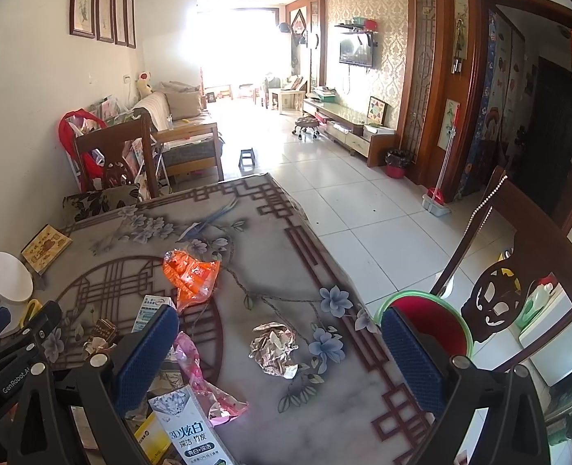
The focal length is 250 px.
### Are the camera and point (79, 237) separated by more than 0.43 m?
Yes

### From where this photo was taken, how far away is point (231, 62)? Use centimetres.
417.1

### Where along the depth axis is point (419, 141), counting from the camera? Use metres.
2.127

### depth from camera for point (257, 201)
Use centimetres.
65.7

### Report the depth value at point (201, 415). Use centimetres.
21.2

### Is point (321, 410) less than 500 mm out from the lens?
Yes

